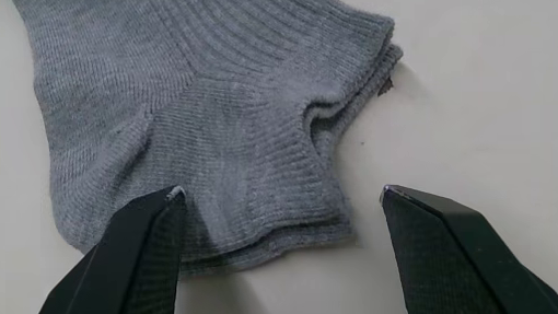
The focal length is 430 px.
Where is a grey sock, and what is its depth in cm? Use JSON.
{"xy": [198, 69], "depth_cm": 12.0}
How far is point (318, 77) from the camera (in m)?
0.110
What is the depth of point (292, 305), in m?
0.098
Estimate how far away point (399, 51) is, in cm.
11.0
